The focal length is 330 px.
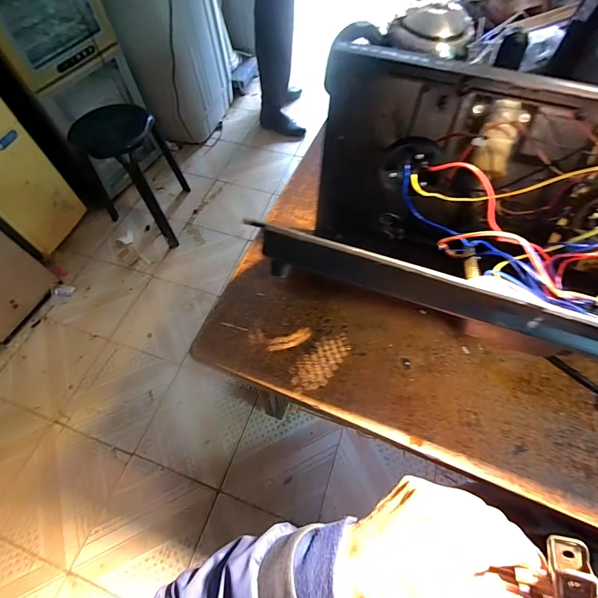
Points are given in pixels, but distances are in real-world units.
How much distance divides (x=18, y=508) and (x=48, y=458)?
0.125 metres

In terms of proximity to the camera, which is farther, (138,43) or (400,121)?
(138,43)

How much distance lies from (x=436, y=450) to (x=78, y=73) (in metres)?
1.582

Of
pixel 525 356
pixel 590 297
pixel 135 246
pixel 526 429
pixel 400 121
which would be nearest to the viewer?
pixel 590 297

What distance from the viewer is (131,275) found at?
1293mm

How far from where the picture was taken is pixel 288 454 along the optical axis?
1.016 metres

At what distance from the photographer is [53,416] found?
1.002 meters

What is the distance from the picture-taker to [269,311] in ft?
1.162

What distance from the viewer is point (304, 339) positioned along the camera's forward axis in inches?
13.41

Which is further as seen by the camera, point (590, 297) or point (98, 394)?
point (98, 394)

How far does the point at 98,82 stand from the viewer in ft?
4.086

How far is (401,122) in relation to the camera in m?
0.378

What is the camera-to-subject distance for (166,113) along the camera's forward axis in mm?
1484

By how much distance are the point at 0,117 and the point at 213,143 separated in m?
0.882

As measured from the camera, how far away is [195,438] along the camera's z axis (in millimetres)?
1029

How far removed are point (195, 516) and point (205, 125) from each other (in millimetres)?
1701

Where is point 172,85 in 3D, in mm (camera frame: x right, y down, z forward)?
(-548, -926, 1411)

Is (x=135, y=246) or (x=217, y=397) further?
(x=135, y=246)

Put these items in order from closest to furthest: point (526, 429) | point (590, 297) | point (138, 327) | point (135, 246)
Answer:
point (590, 297)
point (526, 429)
point (138, 327)
point (135, 246)

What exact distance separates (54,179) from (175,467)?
114.8 centimetres

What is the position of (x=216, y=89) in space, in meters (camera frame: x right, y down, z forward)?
(-0.426, -1.087, 1.686)

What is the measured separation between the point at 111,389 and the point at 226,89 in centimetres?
163.9

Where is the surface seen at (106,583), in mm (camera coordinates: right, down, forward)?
(-508, 750, 858)
